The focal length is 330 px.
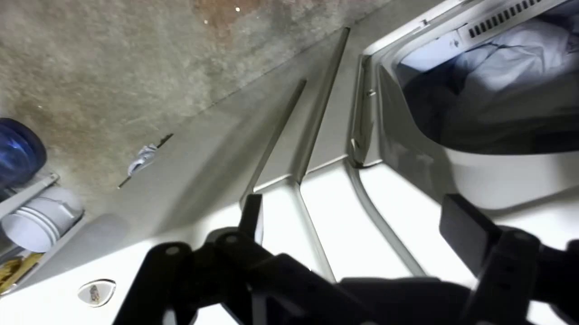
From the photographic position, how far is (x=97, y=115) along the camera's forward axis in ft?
4.597

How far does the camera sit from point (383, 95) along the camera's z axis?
1.520 ft

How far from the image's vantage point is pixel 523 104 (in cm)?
62.3

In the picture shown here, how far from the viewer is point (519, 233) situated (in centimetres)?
11.7

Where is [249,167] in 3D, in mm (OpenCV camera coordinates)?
(-49, 4, 384)

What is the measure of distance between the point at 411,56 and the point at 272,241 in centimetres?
45.0

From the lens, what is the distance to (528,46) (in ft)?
2.082

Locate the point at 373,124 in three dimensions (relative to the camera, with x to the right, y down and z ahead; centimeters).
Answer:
(9.1, -4.5, 37.0)

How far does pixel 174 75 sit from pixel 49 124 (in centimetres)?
71.4

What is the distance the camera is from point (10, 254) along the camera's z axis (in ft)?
5.209

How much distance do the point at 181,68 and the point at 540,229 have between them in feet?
3.921

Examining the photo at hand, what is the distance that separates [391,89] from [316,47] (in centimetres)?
51.3

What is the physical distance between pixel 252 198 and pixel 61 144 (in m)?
1.736

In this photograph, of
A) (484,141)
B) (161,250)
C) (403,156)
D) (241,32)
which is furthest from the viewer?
(241,32)

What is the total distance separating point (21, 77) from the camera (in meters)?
1.376

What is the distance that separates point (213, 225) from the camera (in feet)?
1.098

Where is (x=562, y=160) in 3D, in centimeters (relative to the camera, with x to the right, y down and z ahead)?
(22.6, -0.3, 27.8)

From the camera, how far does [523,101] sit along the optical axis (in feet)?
2.046

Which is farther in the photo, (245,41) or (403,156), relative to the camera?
(245,41)

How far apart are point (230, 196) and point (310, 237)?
10.2 centimetres

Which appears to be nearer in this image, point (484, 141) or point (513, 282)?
point (513, 282)

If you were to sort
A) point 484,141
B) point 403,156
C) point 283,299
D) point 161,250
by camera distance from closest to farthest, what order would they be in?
1. point 283,299
2. point 161,250
3. point 403,156
4. point 484,141

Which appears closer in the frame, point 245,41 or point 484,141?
point 484,141
